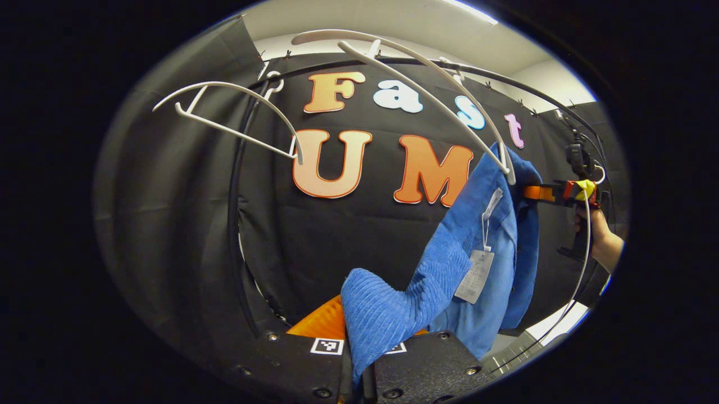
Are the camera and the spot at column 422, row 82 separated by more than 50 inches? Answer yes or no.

no

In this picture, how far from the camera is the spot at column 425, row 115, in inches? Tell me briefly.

Somewhere near 24.8 inches.

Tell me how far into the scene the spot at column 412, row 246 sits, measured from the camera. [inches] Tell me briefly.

26.6 inches.

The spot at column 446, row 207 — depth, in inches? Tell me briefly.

Maybe 25.7 inches.

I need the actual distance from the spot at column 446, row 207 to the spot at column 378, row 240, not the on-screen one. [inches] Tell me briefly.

Just about 12.1 inches.

